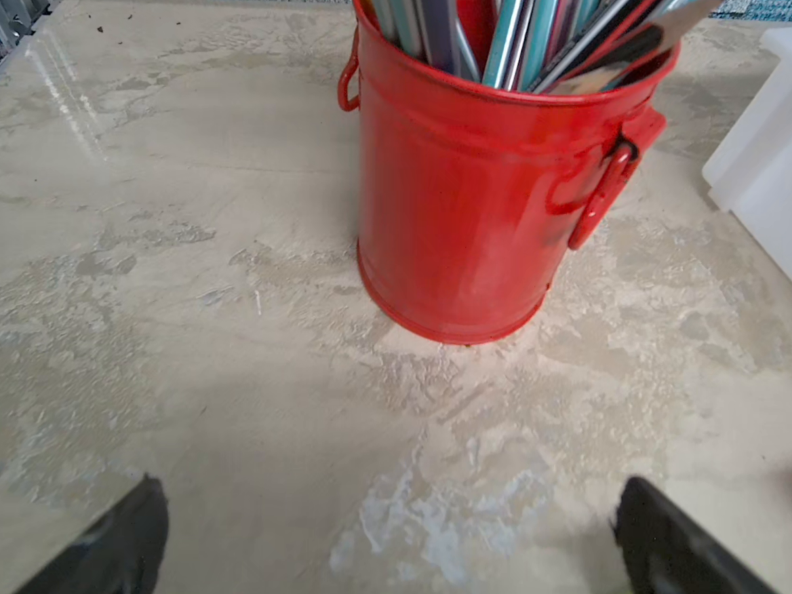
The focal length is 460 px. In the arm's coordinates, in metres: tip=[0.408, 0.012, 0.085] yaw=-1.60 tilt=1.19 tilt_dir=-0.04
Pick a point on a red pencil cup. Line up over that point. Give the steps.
Red pencil cup: at (470, 181)
Where the gripper would land: (376, 559)
Gap right in the image ~ 0.022 m
Gap up in the image ~ 0.071 m
Image right, in the arm's axes = (cos(yaw), sin(yaw)) = (cos(-1.60), sin(-1.60)) = (-0.029, -1.000)
Image up, in the arm's axes = (-sin(yaw), cos(yaw)) = (1.000, -0.029)
Move = gap right * image right + gap up * image up = 0.022 * (-0.029, -1.000) + 0.071 * (1.000, -0.029) = (0.070, -0.024) m
New position = tip + move = (0.408, 0.012) + (0.070, -0.024) = (0.478, -0.012) m
Length of the move = sqrt(0.070**2 + (-0.024)**2) = 0.074 m
Lined up before moving (within 0.02 m)? 0.074 >= 0.02, so no
